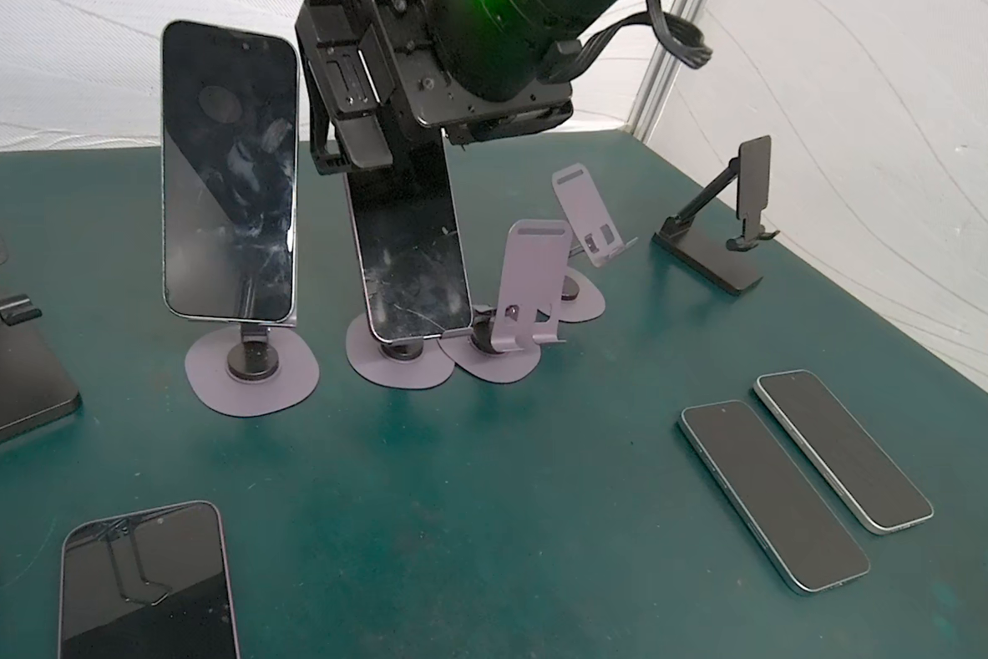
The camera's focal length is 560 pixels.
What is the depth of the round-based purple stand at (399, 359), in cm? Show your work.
True size ≈ 8.1 cm
Edge pixels: (345, 341), (449, 376)
Apparent size = sqrt((449 - 345)^2 + (376 - 341)^2) = 110 px
Depth = focal length * true size / apparent size = 560 * 8.1 / 110 = 41.2 cm
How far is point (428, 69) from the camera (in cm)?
24.8
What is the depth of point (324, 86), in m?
0.247
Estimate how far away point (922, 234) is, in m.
0.635
